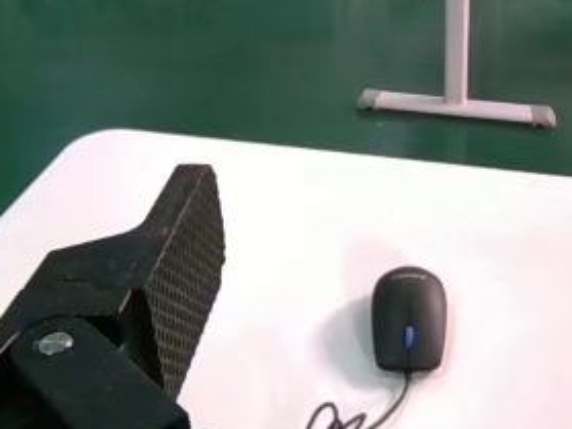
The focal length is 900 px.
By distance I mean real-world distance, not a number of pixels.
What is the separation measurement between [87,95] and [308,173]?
1820mm

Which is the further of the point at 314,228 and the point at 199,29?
the point at 199,29

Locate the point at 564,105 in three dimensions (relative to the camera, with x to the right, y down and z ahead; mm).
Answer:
(748, -290, 2306)

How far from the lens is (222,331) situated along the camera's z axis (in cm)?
74.7

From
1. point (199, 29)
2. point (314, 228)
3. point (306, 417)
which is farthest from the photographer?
point (199, 29)

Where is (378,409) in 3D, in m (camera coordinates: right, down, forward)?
(0.070, 0.144, 0.675)

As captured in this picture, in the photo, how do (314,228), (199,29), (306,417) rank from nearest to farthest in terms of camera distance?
(306,417) → (314,228) → (199,29)

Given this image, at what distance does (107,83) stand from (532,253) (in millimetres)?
2043

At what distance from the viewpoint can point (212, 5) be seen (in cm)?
302.3

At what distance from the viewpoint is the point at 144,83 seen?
264.5 centimetres

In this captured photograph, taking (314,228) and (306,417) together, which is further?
(314,228)

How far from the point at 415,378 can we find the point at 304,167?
0.974 ft

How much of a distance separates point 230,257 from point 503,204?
10.31 inches

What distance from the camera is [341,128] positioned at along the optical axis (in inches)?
93.19

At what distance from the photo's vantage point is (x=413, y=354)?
2.232ft

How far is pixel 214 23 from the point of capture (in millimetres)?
2912

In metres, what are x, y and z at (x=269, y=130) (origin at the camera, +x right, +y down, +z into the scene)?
(-0.036, -0.225, 2.399)

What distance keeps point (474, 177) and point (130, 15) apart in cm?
228.8

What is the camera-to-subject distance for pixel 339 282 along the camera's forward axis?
782 millimetres

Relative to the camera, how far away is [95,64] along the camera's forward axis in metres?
2.75

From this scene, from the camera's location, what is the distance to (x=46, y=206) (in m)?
0.89

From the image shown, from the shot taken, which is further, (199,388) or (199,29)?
(199,29)

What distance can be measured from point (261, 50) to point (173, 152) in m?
1.84
